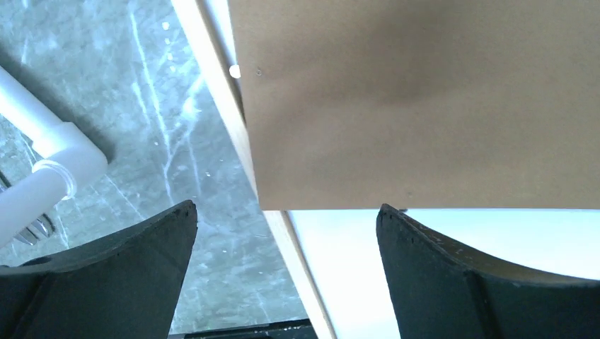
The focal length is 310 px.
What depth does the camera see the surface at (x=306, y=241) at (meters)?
0.292 meters
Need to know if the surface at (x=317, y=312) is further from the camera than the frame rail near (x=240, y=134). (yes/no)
Yes
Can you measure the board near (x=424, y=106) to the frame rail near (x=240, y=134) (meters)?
0.132 meters
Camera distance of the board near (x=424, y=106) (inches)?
8.2 inches
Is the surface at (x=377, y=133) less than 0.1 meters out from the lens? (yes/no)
No
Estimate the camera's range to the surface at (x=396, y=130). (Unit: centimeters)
22.0 centimeters
